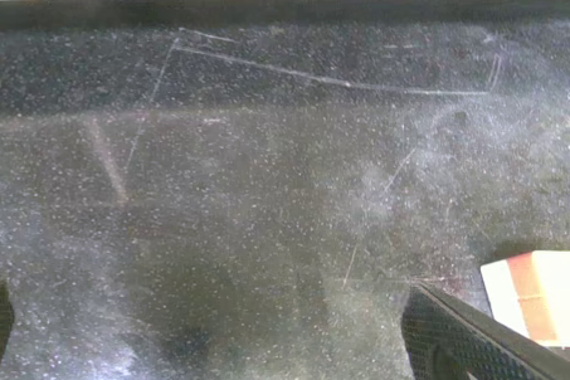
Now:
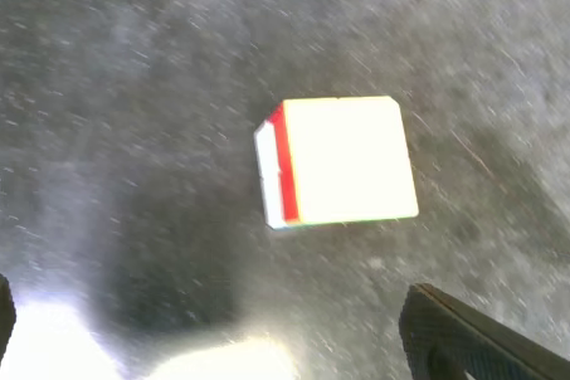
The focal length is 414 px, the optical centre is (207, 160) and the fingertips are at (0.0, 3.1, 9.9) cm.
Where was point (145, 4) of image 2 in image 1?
[382, 161]
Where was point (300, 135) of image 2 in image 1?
[547, 274]
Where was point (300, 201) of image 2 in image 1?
[557, 326]
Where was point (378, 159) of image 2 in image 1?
out of view
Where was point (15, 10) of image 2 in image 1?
[295, 162]
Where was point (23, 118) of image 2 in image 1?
[306, 242]
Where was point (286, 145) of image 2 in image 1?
[532, 281]
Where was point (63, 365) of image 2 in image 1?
out of view
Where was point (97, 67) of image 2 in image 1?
[355, 206]
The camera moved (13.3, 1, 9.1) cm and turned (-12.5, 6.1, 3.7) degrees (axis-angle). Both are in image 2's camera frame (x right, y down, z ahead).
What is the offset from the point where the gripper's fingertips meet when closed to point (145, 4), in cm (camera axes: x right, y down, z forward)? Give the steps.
In image 1: (382, 161)
Lens distortion: small
Corrected for the turn = (382, 161) rotated by (12.5, -6.1, -3.7) degrees = (333, 61)
Parallax in x = 333 − 145 = 188 px
Pixels from centre = 333 − 207 = 126 px
Depth = (focal length × move right − pixels from centre × move ahead) / parallax = (414 × 13.3 − 126 × 9.1) / 188 = (5506.2 − 1146.6) / 188 = 4359.6 / 188 = 23.2 cm
Right of the camera = (x − centre x) × depth / focal length = (145 − 207) × 23.2 / 414 = -3.5 cm
Down from the camera = (y − centre y) × depth / focal length = (4 − 160) × 23.2 / 414 = -8.7 cm
From the fingertips = (right, down, depth) − fingertips = (-3.5, -8.7, 23.2) − (0.0, 3.1, 9.9) = (-3.5, -11.8, 13.3) cm
Between the fingers? no
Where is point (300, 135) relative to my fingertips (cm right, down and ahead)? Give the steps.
In image 1: (547, 274)
Lens distortion: small
Corrected for the turn = (547, 274) rotated by (12.5, -6.1, -3.7) degrees = (474, 158)
Parallax in x = 474 − 300 = 174 px
Pixels from centre = 474 − 207 = 267 px
Depth = (focal length × move right − pixels from centre × move ahead) / parallax = (414 × 13.3 − 267 × 9.1) / 174 = (5506.2 − 2429.7) / 174 = 3076.5 / 174 = 17.7 cm
Right of the camera = (x − centre x) × depth / focal length = (300 − 207) × 17.7 / 414 = 4.0 cm
Down from the camera = (y − centre y) × depth / focal length = (135 − 160) × 17.7 / 414 = -1.1 cm
From the fingertips = (right, down, depth) − fingertips = (4.0, -1.1, 17.7) − (0.0, 3.1, 9.9) = (4.0, -4.2, 7.8) cm
Between the fingers? no
